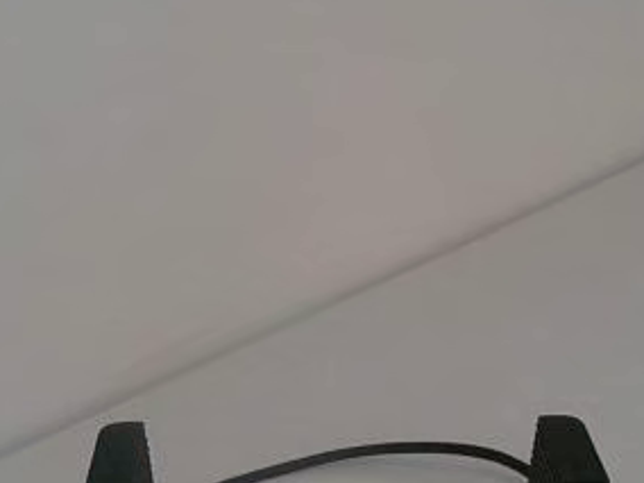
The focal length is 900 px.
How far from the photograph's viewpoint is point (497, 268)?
0.540m

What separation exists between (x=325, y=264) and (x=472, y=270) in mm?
89

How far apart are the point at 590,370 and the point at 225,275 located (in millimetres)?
207

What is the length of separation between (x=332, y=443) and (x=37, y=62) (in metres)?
0.224

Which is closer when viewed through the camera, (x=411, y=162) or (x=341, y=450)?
(x=341, y=450)

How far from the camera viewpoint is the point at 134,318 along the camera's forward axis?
0.483 m

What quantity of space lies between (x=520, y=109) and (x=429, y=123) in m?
0.076

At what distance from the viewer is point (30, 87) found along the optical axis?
426mm

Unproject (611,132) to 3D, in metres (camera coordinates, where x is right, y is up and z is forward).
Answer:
(0.206, 0.076, 0.654)

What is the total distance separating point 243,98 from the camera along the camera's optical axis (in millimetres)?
489

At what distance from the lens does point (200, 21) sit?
465 mm

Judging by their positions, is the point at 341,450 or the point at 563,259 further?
the point at 563,259

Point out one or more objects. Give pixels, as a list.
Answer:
- cable (273, 470)

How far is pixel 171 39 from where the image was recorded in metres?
0.459

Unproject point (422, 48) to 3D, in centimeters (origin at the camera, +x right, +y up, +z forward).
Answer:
(5.9, 11.2, 54.7)

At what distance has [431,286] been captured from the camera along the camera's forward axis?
0.532 meters

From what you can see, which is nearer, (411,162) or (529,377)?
(529,377)

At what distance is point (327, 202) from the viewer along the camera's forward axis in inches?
21.06
